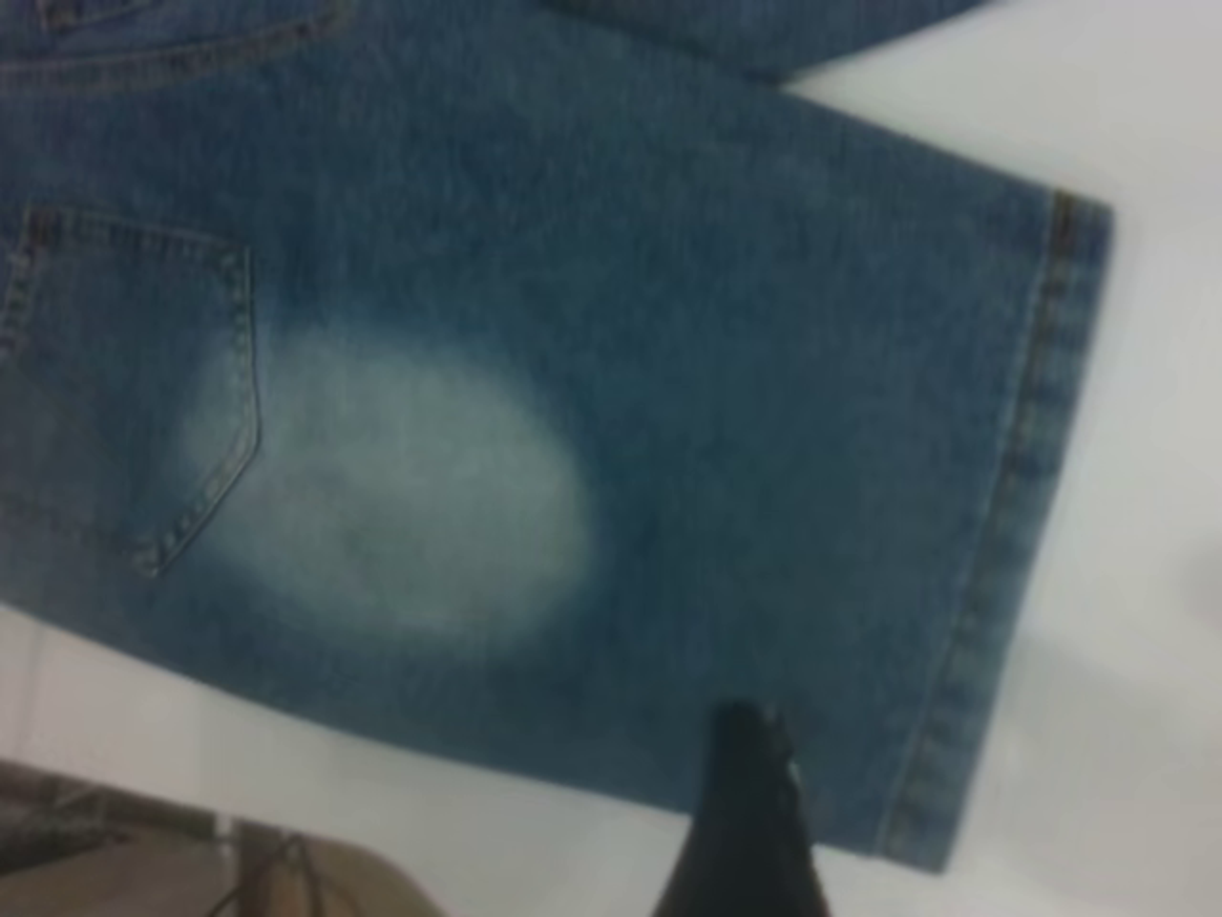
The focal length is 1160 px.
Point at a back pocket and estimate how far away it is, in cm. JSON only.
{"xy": [128, 411], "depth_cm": 41.7}
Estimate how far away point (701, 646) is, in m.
0.343
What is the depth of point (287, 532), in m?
0.394
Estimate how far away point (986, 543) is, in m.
0.319
